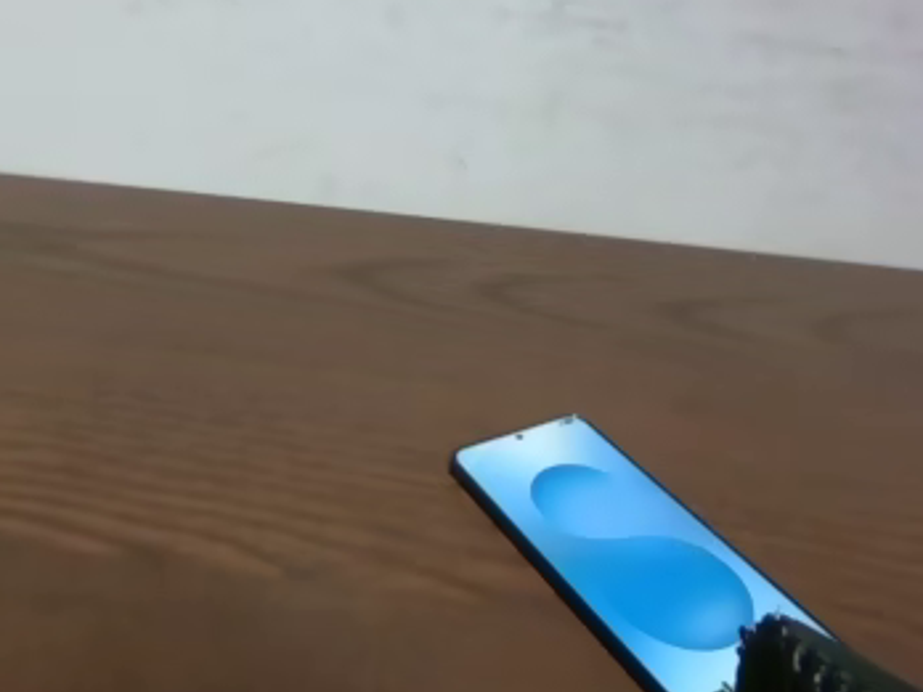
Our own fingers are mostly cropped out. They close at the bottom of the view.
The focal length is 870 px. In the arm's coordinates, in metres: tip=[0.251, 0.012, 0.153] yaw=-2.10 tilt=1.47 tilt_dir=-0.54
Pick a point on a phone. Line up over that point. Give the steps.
Phone: at (653, 579)
Where the gripper would land: below the image
Offset right in the image ≈ 0.131 m
Offset up in the image ≈ 0.166 m
Image right, in the arm's axes = (cos(yaw), sin(yaw)) = (cos(-2.10), sin(-2.10)) = (-0.505, -0.863)
Image up, in the arm's axes = (-sin(yaw), cos(yaw)) = (0.863, -0.505)
Move = offset right × image right + offset up × image up = 0.131 × (-0.505, -0.863) + 0.166 × (0.863, -0.505) = (0.077, -0.197) m
New position = tip + move = (0.251, 0.012) + (0.077, -0.197) = (0.328, -0.185) m
Distance to move = √(0.077² + (-0.197)²) = 0.212 m
Lined up already (within 0.02 m)? 0.212 ≥ 0.02, so no
